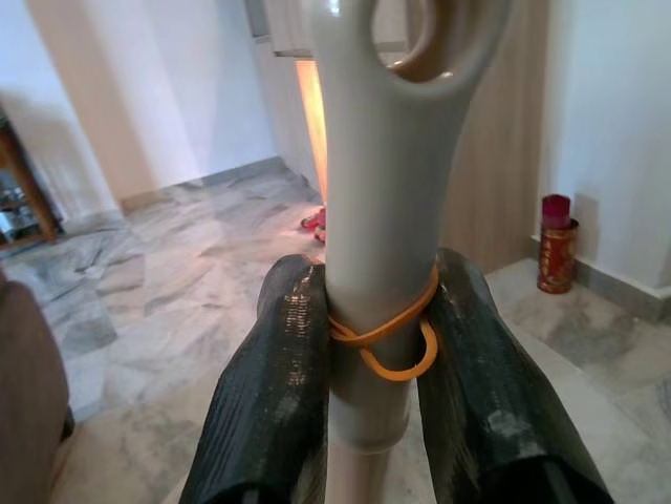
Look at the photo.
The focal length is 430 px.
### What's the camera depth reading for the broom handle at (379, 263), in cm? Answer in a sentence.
It's roughly 6.9 centimeters from the lens.

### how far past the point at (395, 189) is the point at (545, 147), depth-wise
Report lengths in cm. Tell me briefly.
127.2 centimeters behind.

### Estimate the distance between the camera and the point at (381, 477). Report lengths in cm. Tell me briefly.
Close to 11.6 centimeters.

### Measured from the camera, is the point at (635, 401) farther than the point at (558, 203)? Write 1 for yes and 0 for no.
0

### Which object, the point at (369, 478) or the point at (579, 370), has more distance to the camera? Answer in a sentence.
It would be the point at (579, 370).

